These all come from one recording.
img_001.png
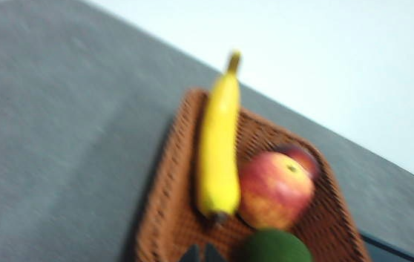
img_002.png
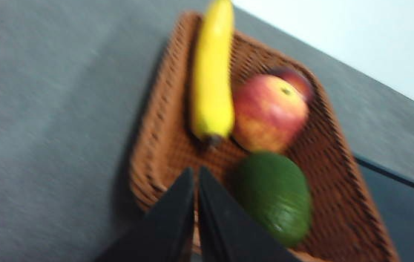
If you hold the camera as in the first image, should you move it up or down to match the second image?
down

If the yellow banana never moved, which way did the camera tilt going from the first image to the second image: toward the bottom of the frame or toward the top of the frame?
toward the bottom of the frame

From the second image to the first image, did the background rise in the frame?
no

